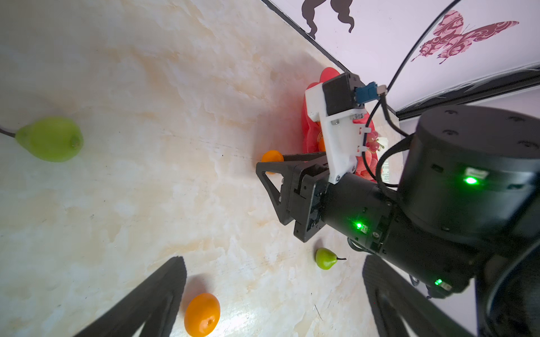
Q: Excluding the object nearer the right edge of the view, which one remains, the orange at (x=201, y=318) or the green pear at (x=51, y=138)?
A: the green pear
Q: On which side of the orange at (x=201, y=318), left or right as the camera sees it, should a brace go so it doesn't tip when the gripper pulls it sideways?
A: right
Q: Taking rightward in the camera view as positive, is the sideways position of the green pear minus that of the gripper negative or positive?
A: negative
